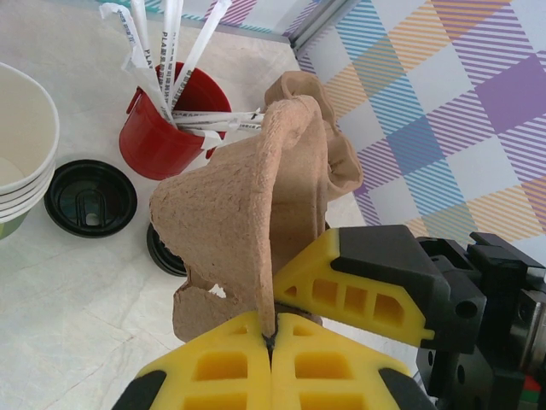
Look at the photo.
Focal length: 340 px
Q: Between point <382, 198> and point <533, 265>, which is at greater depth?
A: I think point <382, 198>.
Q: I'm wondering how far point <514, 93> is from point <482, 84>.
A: About 1.9 inches apart.
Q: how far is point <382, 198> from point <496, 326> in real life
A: The distance is about 24.5 inches.
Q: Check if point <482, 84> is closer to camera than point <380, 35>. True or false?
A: True.
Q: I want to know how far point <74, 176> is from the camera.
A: That's 14.2 inches.
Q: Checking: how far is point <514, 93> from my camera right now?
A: Maybe 20.5 inches.
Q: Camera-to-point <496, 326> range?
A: 4.7 inches, roughly.
